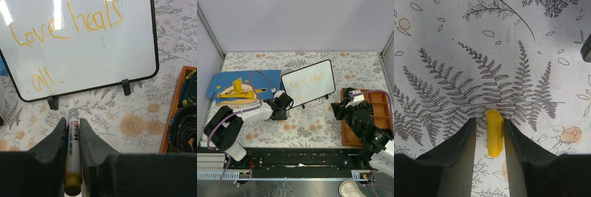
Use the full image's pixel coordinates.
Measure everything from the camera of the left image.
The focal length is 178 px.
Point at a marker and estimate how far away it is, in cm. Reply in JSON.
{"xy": [72, 141], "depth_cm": 11.2}
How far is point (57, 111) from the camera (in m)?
0.399
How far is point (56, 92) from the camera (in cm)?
38.5
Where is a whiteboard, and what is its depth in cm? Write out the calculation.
Pixel: (113, 53)
Opposite edges: (0, 55), (158, 55)
Size in the image = 158 - 0 = 158 px
Physical size ~ 30.8 cm
Distance from the camera = focal length * physical size / size in the image = 178 * 30.8 / 158 = 34.7 cm
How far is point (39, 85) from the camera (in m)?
0.383
